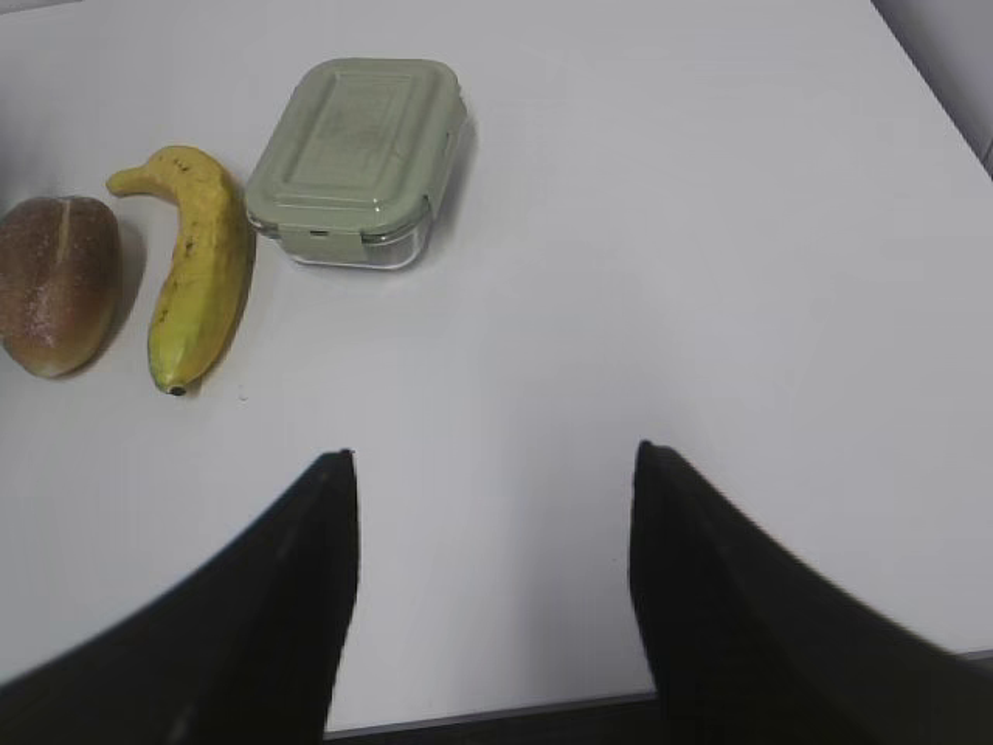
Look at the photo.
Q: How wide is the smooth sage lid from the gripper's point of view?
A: Around 10.6cm across.
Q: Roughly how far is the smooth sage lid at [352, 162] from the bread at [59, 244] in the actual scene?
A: About 16.1cm.
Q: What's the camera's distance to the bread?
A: The depth is 40.9cm.
